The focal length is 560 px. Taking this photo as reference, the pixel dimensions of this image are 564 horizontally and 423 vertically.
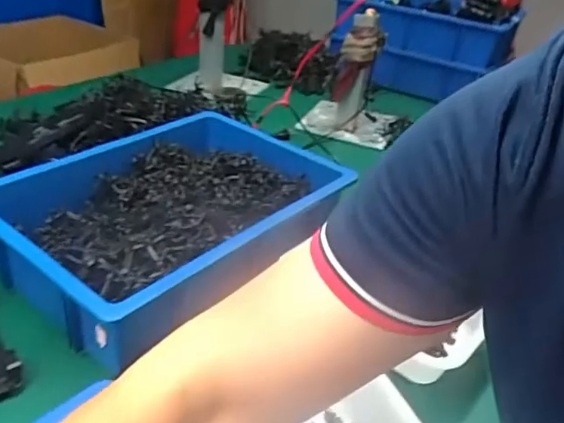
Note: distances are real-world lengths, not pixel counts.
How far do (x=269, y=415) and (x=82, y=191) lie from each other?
57.9 centimetres

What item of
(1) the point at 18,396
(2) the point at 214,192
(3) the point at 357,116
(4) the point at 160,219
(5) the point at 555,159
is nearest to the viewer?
(5) the point at 555,159

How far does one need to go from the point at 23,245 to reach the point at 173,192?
20.4 centimetres

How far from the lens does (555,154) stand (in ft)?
0.724

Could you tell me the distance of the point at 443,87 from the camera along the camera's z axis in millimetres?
1428

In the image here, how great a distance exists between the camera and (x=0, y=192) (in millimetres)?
710

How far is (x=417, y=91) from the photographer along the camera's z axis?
1.440 meters

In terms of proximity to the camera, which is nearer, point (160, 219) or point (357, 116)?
point (160, 219)

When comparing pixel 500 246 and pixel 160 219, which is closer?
pixel 500 246

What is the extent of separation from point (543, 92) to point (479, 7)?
1230mm

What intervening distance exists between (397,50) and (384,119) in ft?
0.741

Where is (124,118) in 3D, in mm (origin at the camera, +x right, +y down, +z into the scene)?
(-291, -173, 1020)

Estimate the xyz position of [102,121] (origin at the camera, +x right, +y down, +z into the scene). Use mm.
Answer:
(-327, -164, 999)

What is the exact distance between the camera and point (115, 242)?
0.641 metres

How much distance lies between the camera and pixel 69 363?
587mm

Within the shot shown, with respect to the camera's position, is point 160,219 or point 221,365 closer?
point 221,365

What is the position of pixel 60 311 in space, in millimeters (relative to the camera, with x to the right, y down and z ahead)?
(-253, 114, 626)

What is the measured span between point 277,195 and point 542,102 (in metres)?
0.558

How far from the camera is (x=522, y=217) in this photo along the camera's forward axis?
228mm

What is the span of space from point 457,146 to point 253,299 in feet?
0.477

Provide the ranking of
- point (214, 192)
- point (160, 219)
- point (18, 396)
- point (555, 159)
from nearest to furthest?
point (555, 159), point (18, 396), point (160, 219), point (214, 192)

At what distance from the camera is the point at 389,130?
1277mm

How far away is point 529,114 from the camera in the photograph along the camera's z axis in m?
0.228
